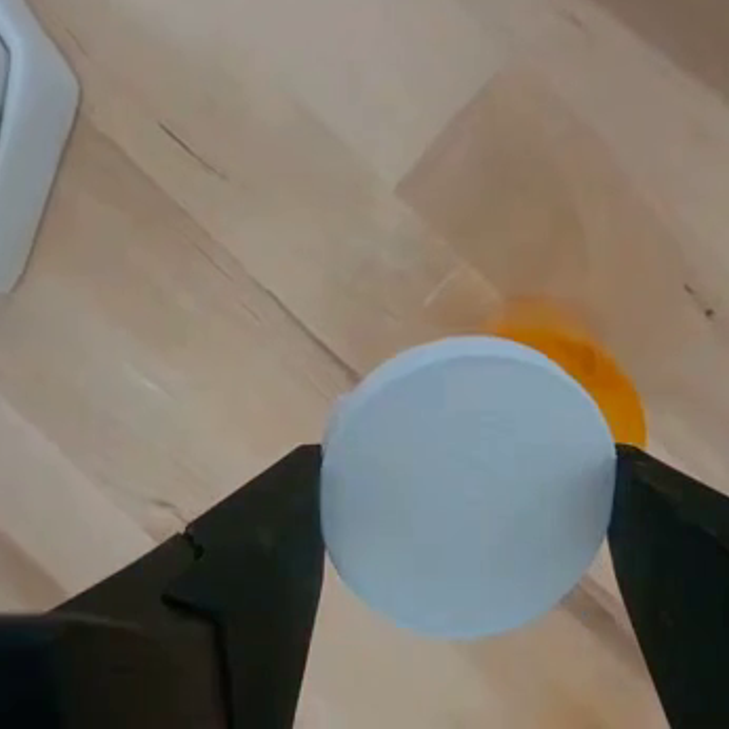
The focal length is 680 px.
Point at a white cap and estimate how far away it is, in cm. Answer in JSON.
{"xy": [466, 477], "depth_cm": 9.8}
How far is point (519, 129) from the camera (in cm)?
17.9
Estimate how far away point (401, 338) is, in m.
0.20
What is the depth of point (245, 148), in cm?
19.3
